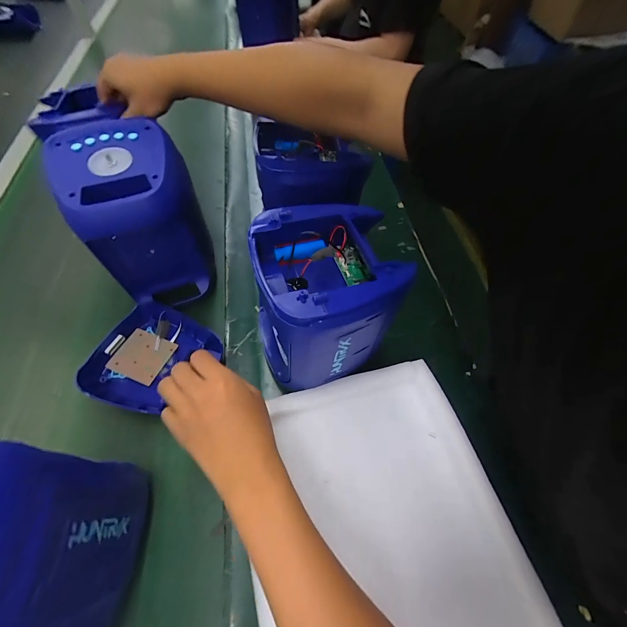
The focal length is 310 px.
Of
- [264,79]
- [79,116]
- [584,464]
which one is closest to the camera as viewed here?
[264,79]

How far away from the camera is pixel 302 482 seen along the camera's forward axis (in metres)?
0.397

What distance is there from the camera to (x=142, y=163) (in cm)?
40.8

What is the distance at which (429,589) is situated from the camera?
13.83 inches

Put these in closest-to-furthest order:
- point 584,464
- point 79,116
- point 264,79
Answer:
point 264,79 → point 584,464 → point 79,116

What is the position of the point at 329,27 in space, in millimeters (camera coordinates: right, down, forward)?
(60, -1064, 1161)

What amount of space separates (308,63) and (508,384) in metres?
0.502

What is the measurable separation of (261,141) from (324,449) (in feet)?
1.635

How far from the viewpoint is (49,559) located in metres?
0.234

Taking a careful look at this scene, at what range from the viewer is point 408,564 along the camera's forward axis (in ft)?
1.200

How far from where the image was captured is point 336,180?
44.3 cm

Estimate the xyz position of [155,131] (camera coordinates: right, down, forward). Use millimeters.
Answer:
(-221, -255, 437)

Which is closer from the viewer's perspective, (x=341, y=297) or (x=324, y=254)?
(x=341, y=297)

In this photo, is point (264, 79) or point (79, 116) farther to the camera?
point (79, 116)

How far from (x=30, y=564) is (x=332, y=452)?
0.301 meters

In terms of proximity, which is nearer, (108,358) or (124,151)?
(124,151)

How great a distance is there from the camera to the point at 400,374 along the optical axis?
454 mm

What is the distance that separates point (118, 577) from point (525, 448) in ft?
1.708

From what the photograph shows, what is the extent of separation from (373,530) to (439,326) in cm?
32.5

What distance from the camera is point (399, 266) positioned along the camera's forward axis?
338 millimetres

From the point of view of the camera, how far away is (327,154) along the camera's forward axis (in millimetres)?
514

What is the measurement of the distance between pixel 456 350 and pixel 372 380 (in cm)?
17.1

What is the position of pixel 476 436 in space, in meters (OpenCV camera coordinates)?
(0.245, 0.185, 0.468)
